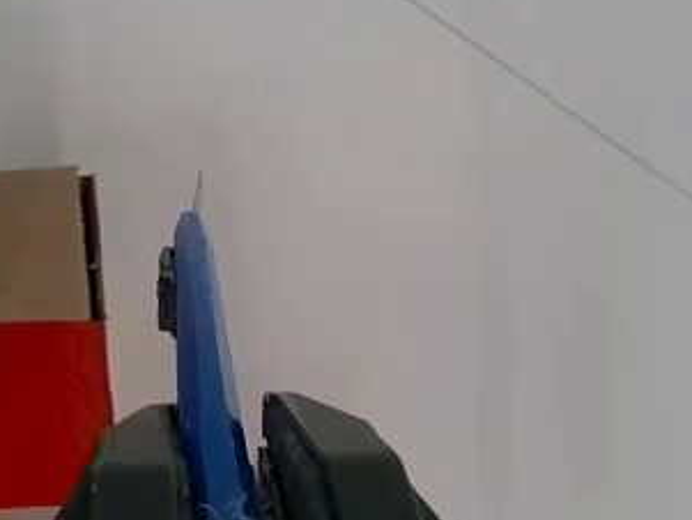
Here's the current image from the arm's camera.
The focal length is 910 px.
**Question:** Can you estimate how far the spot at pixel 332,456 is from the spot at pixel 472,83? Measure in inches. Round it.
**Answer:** 11 inches

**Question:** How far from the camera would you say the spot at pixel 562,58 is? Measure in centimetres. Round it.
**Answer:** 37 centimetres

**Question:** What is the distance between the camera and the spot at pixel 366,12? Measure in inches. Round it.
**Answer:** 14 inches

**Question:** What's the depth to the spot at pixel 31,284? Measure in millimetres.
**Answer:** 194 millimetres

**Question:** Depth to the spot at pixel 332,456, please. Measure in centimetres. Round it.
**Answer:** 8 centimetres

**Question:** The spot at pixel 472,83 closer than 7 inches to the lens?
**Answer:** no

